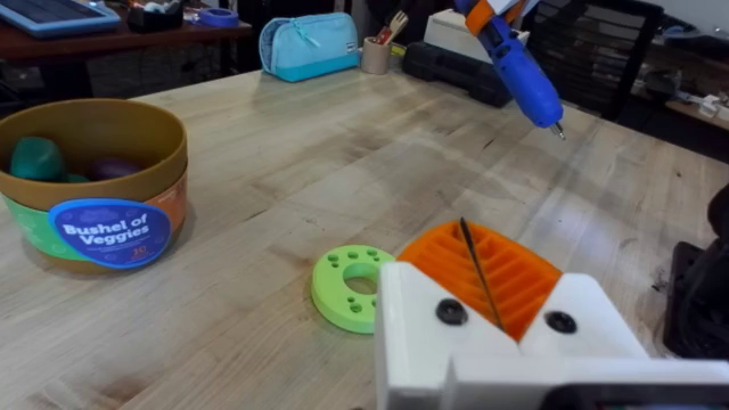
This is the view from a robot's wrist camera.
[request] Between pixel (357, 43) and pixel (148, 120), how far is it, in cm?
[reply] 60.5 cm
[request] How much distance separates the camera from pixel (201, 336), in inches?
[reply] 12.6 in
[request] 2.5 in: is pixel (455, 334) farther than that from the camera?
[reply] yes
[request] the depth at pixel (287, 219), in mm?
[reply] 452 mm
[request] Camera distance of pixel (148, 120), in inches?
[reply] 15.3 in
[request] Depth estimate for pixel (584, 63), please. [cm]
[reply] 139.7 cm
